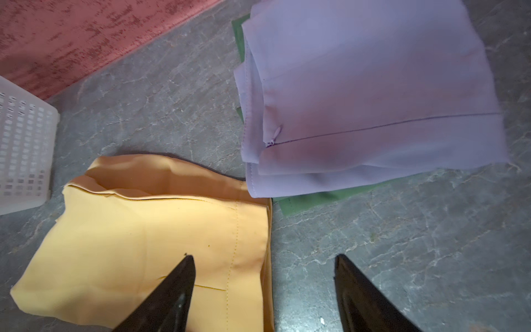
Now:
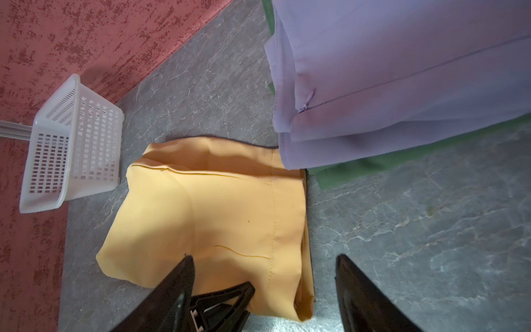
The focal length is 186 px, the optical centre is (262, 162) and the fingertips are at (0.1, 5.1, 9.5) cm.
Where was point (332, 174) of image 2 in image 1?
[294, 202]
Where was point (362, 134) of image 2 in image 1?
[322, 173]
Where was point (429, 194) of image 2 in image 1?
[372, 223]
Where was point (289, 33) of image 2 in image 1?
[259, 65]
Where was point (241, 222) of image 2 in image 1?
[200, 247]
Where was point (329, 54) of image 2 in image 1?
[295, 94]
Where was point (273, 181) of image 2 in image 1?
[238, 206]
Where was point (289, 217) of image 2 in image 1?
[250, 244]
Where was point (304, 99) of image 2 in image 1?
[271, 134]
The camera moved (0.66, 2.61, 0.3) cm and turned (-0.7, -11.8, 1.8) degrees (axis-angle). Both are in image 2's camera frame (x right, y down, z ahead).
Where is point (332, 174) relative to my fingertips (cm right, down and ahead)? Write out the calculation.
Match in image 1: (294, 202)
Lens distortion: small, but non-square pixels can throw off triangulation
Estimated depth ≈ 19.8 cm
Right of the camera = (x - centre x) * depth / focal length = (332 - 262) * 19.8 / 186 = 7.5 cm
Down from the camera = (y - centre y) * depth / focal length = (174 - 162) * 19.8 / 186 = 1.3 cm
Offset = (right, down, depth) - fingertips = (7.5, 1.3, 19.8) - (0.1, 5.1, 9.5) = (7.4, -3.8, 10.3) cm
Between the fingers? no
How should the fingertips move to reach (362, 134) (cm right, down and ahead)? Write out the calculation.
Match in image 1: (322, 173)
Lens distortion: small, but non-square pixels can throw off triangulation
Estimated depth ≈ 15.6 cm
Right of the camera = (x - centre x) * depth / focal length = (362 - 262) * 15.6 / 186 = 8.4 cm
Down from the camera = (y - centre y) * depth / focal length = (134 - 162) * 15.6 / 186 = -2.3 cm
Offset = (right, down, depth) - fingertips = (8.4, -2.3, 15.6) - (0.1, 5.1, 9.5) = (8.3, -7.4, 6.1) cm
Between the fingers? no
